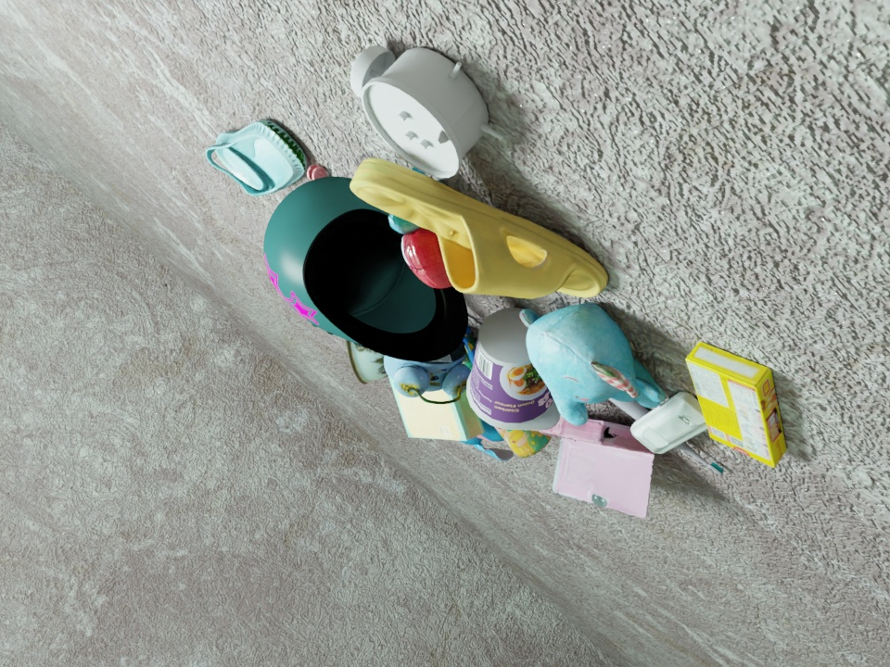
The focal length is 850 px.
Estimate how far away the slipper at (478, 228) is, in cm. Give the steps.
Opposite edges: (350, 180), (603, 290)
Physical size across the line of sight ≈ 26.4 cm
Size in the image = √((603 - 350)² + (290 - 180)²) = 276 px
Distance from the camera = focal length · physical size / size in the image = 850 · 26.4 / 276 = 81.3 cm
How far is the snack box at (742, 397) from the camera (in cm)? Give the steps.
Opposite edges: (698, 343), (775, 465)
Physical size across the line of sight ≈ 14.1 cm
Size in the image = √((775 - 698)² + (465 - 343)²) = 144 px
Distance from the camera = focal length · physical size / size in the image = 850 · 14.1 / 144 = 83.2 cm
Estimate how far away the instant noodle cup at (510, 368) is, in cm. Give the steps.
Opposite edges: (497, 310), (541, 430)
Physical size across the line of sight ≈ 15.7 cm
Size in the image = √((541 - 497)² + (430 - 310)²) = 128 px
Distance from the camera = focal length · physical size / size in the image = 850 · 15.7 / 128 = 104.3 cm
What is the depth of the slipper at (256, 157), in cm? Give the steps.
Opposite edges: (225, 132), (287, 187)
Physical size across the line of sight ≈ 11.5 cm
Size in the image = √((287 - 225)² + (187 - 132)²) = 83 px
Distance from the camera = focal length · physical size / size in the image = 850 · 11.5 / 83 = 117.8 cm
